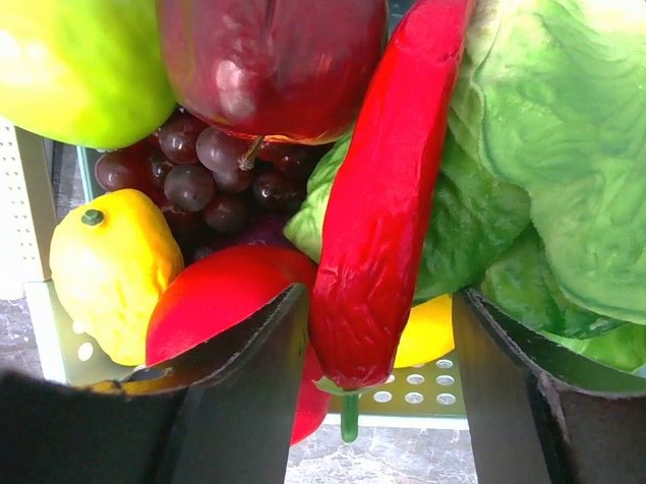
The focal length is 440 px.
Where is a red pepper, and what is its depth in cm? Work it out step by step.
Pixel: (382, 196)
Opposite edges: (329, 201), (428, 222)
Size in the image = sqrt((428 - 329)^2 + (222 - 201)^2) = 101 px
Physical size ≈ 2.9 cm
Distance = focal length * physical size / size in the image = 440 * 2.9 / 101 = 12.6 cm
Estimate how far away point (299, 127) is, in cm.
13.8
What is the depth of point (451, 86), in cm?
12.2
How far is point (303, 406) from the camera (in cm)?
15.3
